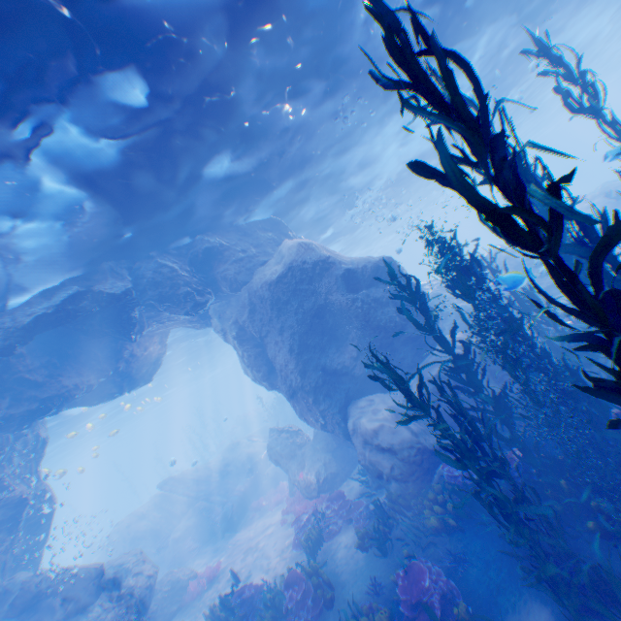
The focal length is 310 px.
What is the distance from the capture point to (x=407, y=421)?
5176mm

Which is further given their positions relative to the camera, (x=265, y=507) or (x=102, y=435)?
(x=102, y=435)

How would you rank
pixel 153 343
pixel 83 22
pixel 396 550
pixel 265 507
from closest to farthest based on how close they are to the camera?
pixel 83 22 → pixel 396 550 → pixel 153 343 → pixel 265 507

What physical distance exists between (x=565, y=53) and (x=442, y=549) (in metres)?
33.2

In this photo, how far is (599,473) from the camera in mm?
6324

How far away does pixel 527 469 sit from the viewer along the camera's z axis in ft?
23.6

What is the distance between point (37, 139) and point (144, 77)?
2.50 m

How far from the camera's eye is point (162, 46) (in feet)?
20.4

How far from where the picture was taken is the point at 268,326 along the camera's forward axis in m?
13.2

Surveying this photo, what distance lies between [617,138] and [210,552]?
25.2m

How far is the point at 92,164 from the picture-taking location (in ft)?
24.6

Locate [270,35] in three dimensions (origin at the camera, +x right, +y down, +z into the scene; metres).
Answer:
(-0.96, -6.57, 7.42)

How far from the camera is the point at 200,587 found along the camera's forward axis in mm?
13555

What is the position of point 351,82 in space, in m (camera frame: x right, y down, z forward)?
(1.44, -7.93, 10.82)

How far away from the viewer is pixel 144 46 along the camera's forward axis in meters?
6.01

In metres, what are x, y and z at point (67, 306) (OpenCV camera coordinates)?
(-7.81, -0.14, 9.98)

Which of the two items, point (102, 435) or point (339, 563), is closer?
point (339, 563)

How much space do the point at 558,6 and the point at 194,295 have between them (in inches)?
892

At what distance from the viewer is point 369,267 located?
39.0 feet

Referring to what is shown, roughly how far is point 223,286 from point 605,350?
12962mm

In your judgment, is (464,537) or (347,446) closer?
(464,537)

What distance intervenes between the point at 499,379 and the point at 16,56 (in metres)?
14.5

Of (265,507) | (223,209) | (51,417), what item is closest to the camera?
(223,209)
